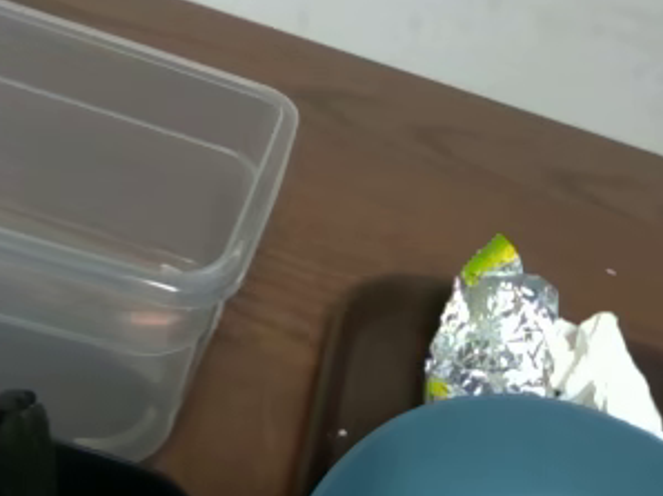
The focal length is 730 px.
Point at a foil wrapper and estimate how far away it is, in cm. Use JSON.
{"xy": [492, 345], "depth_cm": 31.9}
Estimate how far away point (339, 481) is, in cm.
22.0
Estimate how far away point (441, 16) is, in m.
0.59
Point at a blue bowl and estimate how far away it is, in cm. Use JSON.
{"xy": [510, 485], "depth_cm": 27.5}
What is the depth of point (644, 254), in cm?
48.9
